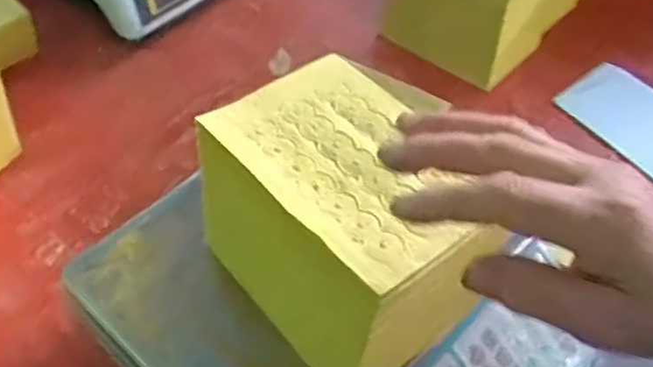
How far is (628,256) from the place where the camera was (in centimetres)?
26.3

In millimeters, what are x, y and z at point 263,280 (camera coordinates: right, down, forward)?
(-42, 63, 416)

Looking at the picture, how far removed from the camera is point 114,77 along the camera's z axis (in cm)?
72.0

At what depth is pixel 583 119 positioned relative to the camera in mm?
776

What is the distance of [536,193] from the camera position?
0.866 ft

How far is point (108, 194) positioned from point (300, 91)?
0.947 feet

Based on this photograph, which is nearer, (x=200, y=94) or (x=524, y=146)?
(x=524, y=146)

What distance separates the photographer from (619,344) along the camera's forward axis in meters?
0.275

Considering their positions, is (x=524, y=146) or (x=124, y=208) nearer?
(x=524, y=146)

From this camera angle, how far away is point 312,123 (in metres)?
0.408

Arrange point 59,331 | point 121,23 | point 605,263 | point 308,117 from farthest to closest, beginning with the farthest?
point 121,23
point 59,331
point 308,117
point 605,263

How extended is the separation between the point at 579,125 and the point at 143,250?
1.702 feet

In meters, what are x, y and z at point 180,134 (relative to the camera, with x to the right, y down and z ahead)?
(-0.157, -0.053, 0.677)

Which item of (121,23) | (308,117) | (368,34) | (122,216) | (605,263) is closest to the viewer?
(605,263)

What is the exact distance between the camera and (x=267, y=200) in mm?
368

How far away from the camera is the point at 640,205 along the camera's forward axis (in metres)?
0.264

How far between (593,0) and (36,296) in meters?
0.862

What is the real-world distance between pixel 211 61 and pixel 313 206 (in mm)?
456

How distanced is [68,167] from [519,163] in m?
0.495

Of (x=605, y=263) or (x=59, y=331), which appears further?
(x=59, y=331)

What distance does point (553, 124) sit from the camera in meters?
0.740

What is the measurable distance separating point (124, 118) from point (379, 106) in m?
0.367

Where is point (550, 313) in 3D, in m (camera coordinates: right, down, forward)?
(0.091, 0.053, 0.273)
